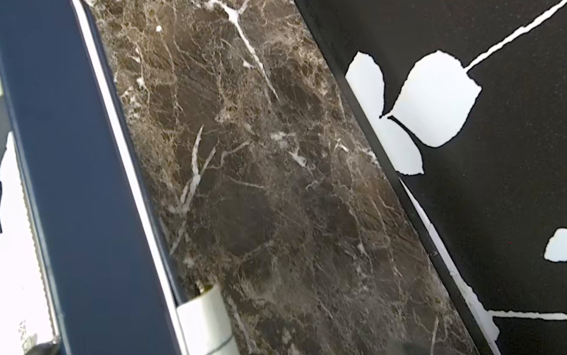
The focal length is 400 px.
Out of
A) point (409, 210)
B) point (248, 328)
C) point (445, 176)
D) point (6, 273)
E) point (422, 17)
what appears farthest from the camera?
point (409, 210)

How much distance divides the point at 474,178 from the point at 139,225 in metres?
0.343

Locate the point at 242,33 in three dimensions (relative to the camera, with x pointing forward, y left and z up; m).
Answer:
(0.408, 0.044, 0.142)

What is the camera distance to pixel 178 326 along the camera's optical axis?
0.099m

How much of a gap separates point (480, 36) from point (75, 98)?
325mm

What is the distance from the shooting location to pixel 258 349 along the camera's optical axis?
326 millimetres

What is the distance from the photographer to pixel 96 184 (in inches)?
3.84

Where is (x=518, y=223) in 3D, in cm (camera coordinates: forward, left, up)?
(36.4, -18.5, -3.1)

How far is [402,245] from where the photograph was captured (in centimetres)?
41.4

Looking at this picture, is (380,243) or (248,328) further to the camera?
(380,243)

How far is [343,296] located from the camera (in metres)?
0.370

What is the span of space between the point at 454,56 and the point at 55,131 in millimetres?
340

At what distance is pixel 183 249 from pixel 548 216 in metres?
0.281

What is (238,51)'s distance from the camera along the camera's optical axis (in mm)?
399

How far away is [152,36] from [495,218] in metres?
0.340

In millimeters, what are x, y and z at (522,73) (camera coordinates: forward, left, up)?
(322, -174, 74)

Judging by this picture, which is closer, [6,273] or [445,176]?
[6,273]

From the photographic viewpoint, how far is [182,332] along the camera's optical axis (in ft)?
0.327

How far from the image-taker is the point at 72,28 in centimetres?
10.6

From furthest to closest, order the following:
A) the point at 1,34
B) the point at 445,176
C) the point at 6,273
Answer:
the point at 445,176 → the point at 6,273 → the point at 1,34

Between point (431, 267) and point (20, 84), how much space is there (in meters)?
0.399

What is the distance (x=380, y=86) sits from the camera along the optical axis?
42.6 centimetres
